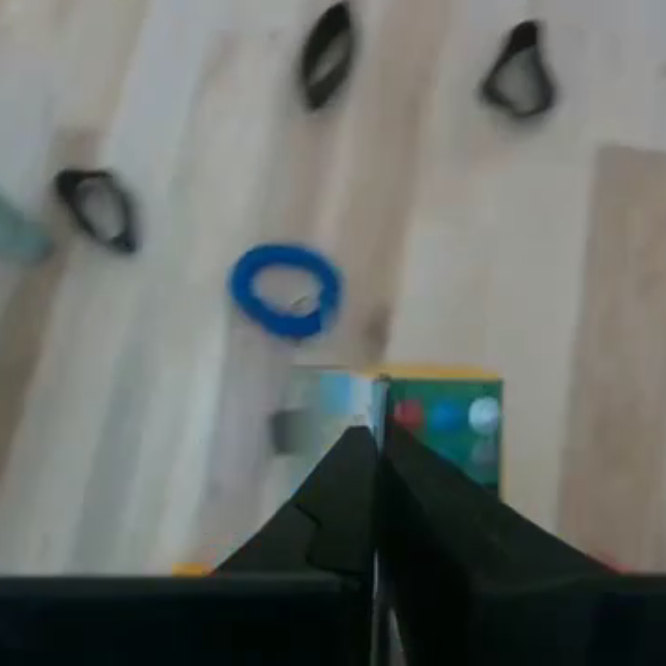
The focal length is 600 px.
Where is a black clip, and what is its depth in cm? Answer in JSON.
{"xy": [528, 102], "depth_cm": 31.2}
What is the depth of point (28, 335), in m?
0.31
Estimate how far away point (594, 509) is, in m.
0.27
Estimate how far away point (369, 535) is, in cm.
6.7
